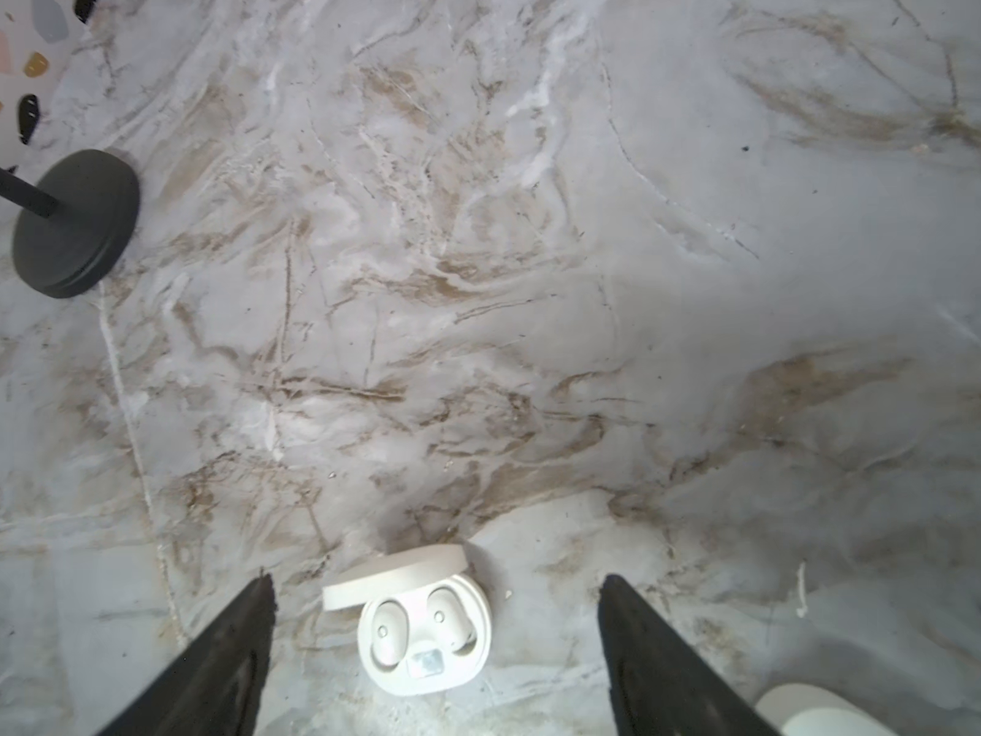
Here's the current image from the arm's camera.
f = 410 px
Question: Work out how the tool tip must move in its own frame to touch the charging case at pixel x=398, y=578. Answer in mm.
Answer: Left: 12 millimetres, down: 46 millimetres, forward: 40 millimetres

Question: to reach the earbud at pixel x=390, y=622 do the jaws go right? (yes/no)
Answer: No

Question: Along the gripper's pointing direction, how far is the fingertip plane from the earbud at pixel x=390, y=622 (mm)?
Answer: ~48 millimetres

